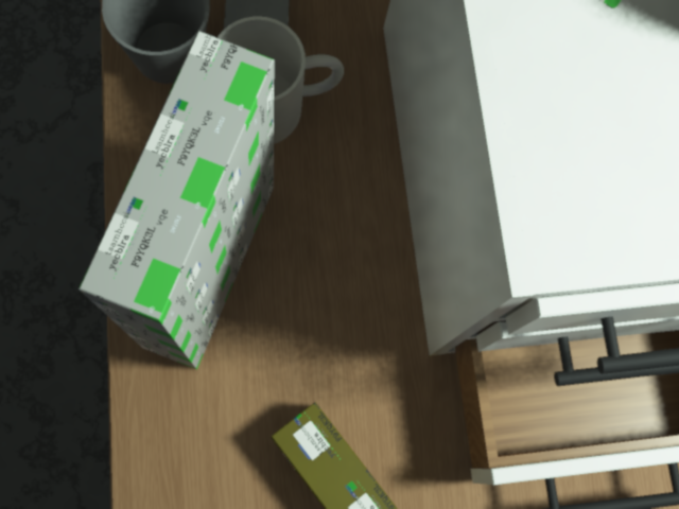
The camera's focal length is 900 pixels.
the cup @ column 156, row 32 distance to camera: 85 cm
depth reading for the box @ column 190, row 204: 54 cm
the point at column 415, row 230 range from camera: 81 cm
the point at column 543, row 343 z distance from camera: 70 cm
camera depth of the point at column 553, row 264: 53 cm
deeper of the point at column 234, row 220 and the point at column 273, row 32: The point at column 273, row 32
